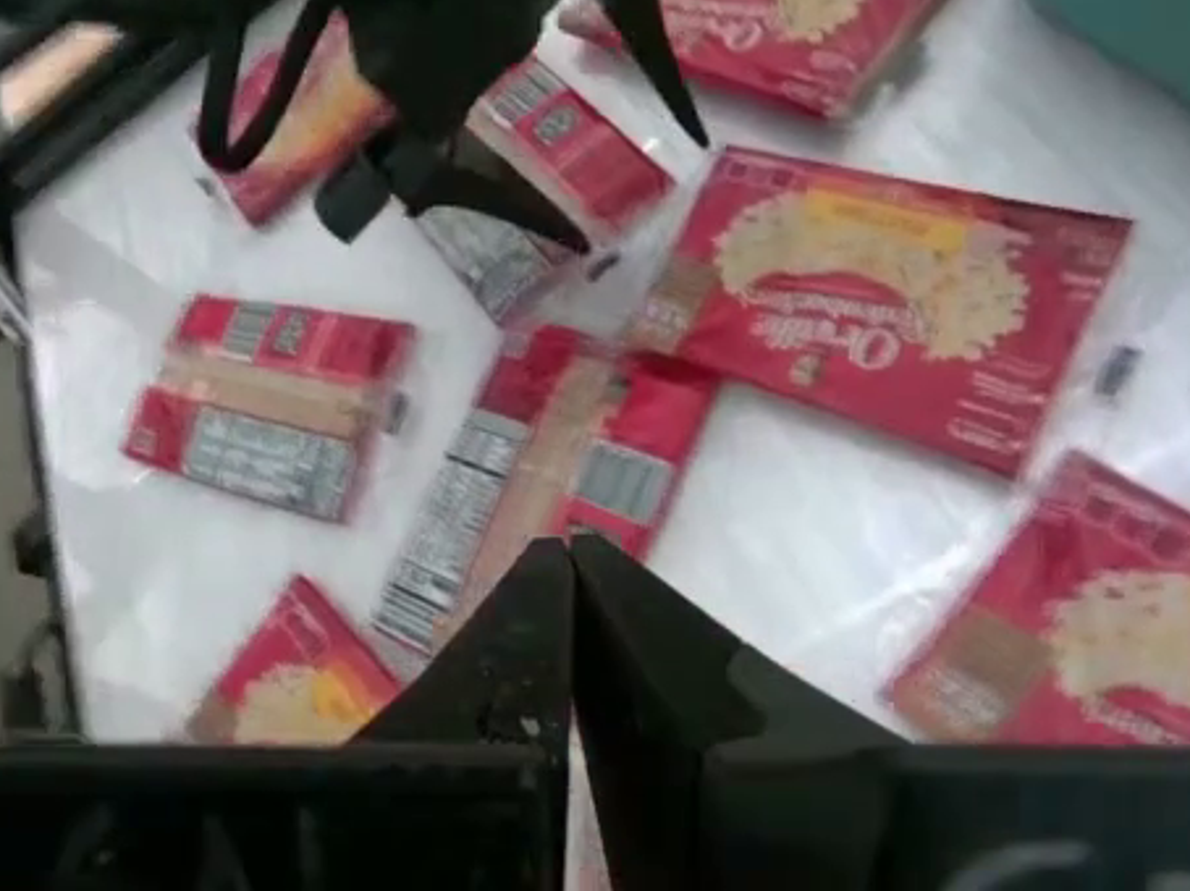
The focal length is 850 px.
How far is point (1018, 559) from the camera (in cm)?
27.7
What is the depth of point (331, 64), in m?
0.511
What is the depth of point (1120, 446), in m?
0.283
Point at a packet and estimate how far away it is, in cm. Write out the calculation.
Location: (874, 292)
Endpoints: (691, 216), (1074, 351)
Apparent span = √((1074 − 691)² + (351 − 216)²) = 406 px
Actual span ≈ 15.1 cm
Distance = focal length × actual span / apparent span = 850 × 15.1 / 406 = 31.6 cm
